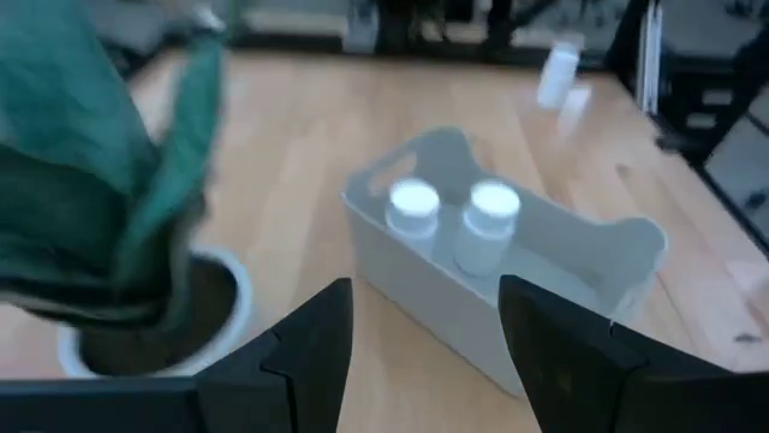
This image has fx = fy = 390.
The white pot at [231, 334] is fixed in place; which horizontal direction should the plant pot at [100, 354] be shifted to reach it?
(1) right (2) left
1

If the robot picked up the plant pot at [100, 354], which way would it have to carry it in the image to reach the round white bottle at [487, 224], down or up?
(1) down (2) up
2

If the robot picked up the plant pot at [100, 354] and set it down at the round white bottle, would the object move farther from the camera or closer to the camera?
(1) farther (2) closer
1

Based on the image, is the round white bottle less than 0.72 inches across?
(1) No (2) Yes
1

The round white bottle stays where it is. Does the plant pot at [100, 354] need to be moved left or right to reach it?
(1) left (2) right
2

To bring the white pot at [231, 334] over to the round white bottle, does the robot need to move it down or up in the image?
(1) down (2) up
2

